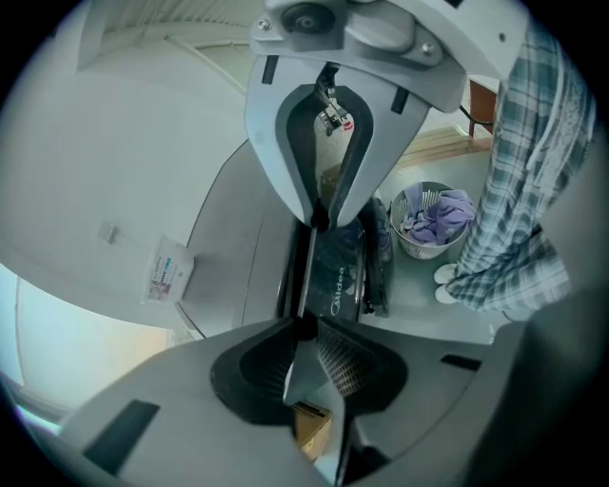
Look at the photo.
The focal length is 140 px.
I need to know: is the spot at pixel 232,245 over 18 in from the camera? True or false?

false

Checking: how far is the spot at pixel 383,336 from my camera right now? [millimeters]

approximately 60 mm

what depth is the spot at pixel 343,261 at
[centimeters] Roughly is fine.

approximately 15 cm

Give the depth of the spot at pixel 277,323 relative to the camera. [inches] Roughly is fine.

approximately 4 in

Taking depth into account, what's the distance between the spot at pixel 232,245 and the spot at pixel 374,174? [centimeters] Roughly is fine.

approximately 18 cm

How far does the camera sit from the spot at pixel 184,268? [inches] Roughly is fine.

approximately 10 in

